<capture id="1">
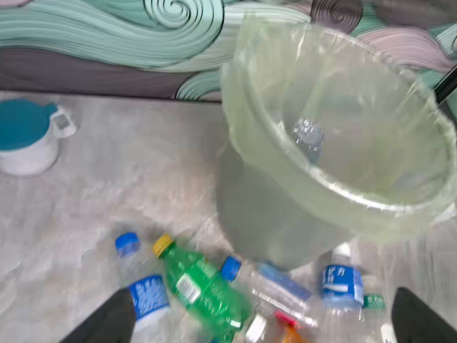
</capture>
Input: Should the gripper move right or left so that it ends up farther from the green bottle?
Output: right
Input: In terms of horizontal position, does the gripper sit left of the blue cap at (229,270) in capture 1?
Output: no
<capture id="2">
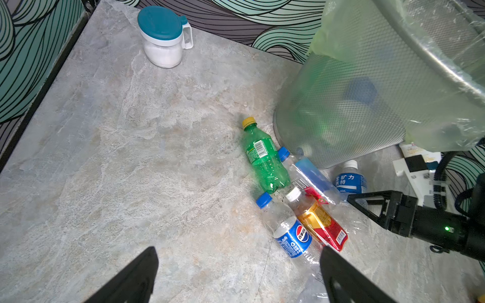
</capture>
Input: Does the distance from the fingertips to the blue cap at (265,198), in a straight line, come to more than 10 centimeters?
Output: yes
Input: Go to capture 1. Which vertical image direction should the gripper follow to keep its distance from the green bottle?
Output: up
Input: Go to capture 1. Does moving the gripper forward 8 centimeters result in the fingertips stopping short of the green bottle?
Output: yes
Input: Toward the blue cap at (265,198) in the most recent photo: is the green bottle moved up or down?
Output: down
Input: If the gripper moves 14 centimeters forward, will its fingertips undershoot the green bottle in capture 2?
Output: yes
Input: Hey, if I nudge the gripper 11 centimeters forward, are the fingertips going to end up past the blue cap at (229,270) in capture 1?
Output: no
